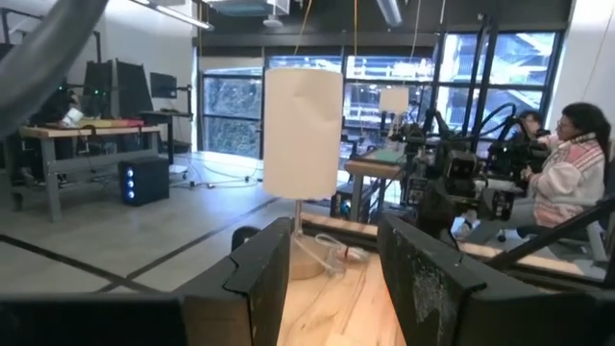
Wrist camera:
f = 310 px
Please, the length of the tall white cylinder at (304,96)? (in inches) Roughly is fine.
9 inches

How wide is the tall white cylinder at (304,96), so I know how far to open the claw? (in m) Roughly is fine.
0.15 meters

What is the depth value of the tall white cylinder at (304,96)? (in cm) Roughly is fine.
57 centimeters

